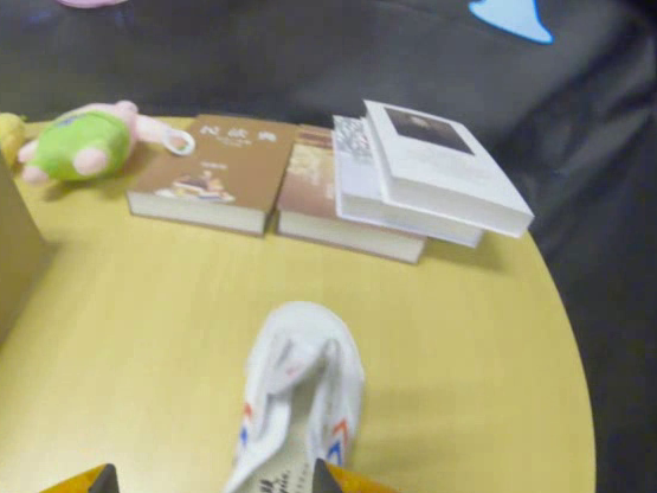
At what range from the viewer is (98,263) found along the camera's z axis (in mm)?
335

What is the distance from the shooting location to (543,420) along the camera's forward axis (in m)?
0.32

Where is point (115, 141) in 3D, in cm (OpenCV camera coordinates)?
(-24.1, -15.9, 40.7)

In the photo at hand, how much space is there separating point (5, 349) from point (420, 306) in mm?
397

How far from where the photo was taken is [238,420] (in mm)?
253

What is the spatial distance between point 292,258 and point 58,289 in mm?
235

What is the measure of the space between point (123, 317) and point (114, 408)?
0.10 m

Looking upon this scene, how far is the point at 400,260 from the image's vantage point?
0.42 meters

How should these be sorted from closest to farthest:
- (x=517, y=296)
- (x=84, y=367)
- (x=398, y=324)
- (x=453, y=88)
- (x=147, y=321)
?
(x=84, y=367), (x=147, y=321), (x=398, y=324), (x=517, y=296), (x=453, y=88)

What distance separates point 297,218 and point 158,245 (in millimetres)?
146

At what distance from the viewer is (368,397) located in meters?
0.29

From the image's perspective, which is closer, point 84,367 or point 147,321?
point 84,367

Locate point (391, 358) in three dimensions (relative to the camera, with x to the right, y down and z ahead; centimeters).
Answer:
(5.8, 10.8, 32.6)

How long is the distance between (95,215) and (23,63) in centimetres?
61.9

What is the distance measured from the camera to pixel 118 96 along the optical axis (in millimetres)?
697

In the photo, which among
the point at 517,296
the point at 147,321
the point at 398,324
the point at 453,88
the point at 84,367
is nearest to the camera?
the point at 84,367

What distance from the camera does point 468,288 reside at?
417mm

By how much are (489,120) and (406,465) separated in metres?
0.70

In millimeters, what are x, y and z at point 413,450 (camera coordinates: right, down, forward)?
(79, 177, 265)

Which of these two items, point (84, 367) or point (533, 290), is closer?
point (84, 367)

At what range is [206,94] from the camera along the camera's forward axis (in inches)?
28.17

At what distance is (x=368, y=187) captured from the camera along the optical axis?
0.39 metres

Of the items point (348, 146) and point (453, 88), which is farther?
point (453, 88)
